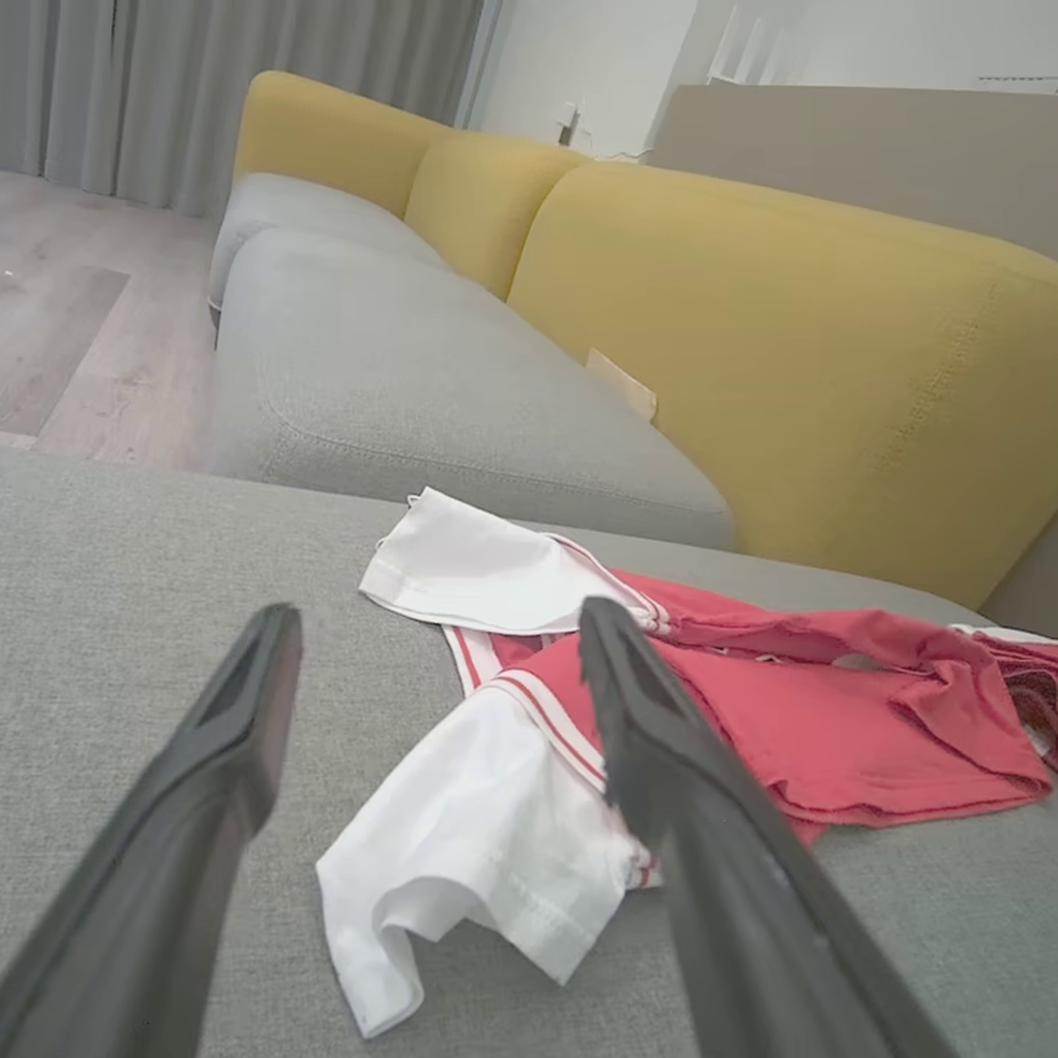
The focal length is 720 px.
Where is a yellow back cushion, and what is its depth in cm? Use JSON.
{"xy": [882, 362], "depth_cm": 72.5}
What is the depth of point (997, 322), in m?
0.664
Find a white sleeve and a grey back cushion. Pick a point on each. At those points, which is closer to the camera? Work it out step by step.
White sleeve: pixel (484, 839), depth ≈ 19.3 cm
Grey back cushion: pixel (393, 387), depth ≈ 72.8 cm
Depths: 19.3 < 72.8
Closer to the camera: white sleeve
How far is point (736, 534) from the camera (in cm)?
86.3
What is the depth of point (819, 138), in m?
1.250
